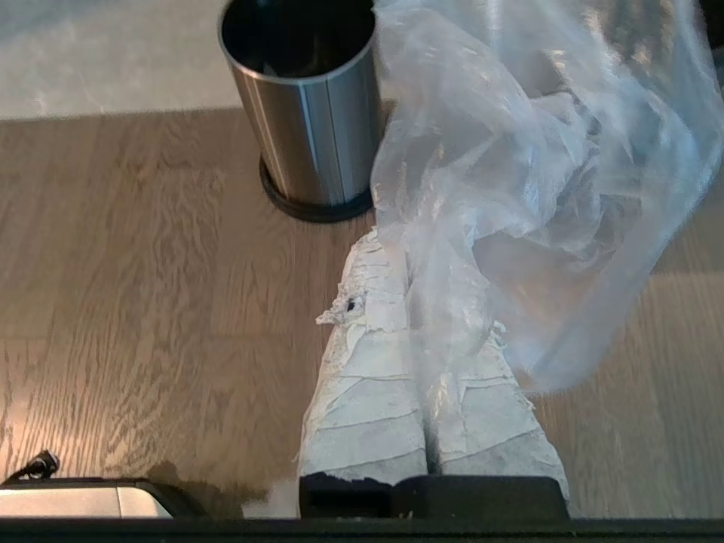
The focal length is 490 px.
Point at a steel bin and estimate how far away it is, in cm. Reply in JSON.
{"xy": [306, 99], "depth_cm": 56.5}
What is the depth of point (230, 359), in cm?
72.2
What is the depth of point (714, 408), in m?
0.663
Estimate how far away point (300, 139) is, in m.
0.634
